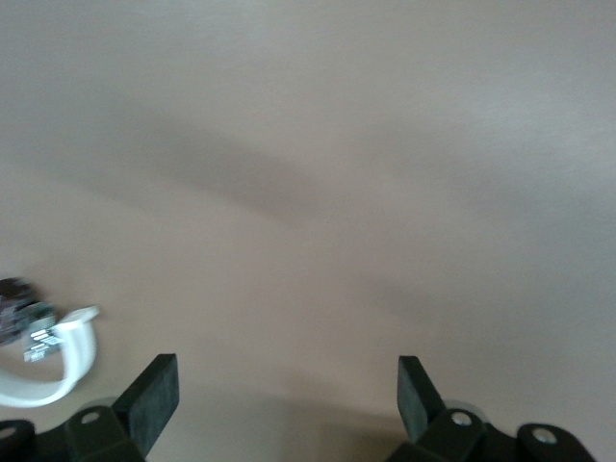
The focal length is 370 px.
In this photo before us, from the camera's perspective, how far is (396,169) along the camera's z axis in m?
0.271

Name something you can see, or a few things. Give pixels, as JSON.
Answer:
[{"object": "white ring", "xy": [57, 361]}]

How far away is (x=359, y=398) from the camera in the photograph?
0.362 m

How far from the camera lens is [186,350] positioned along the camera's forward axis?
0.359 meters

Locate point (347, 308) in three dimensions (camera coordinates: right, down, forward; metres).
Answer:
(0.032, 0.063, 0.322)

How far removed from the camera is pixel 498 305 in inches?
12.05

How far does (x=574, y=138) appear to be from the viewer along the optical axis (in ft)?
0.820

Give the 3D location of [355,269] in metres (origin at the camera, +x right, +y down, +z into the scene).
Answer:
(0.037, 0.029, 0.306)

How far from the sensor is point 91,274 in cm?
33.6

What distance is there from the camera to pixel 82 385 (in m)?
0.393

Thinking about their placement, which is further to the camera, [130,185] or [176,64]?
[130,185]

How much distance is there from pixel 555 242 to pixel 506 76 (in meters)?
0.129

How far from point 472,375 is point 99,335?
1.169 ft

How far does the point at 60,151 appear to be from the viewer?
0.961ft

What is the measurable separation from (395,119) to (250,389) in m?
0.285

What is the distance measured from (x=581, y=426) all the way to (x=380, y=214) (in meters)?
0.287

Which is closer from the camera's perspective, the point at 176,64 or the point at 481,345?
the point at 176,64
